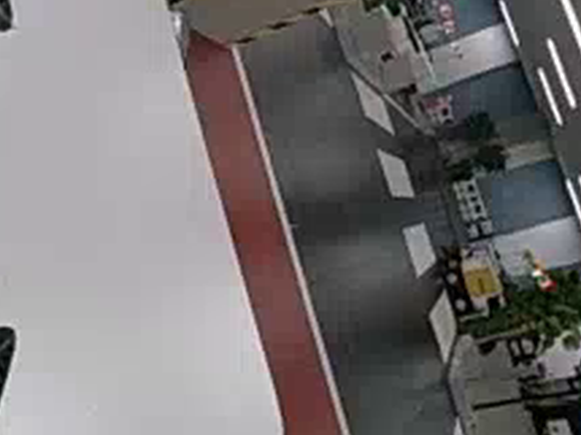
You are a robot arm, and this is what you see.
### Point [255, 403] closer than point [512, 368]? Write 1 for yes and 0 for no.
1

### Point [317, 220] closer than point [331, 12]? Write 1 for yes and 0 for no.
1

### Point [336, 22] closer than point [22, 339]? Write 1 for yes and 0 for no.
0

### So how far away from us is point [58, 14] in this picture?
0.37 meters

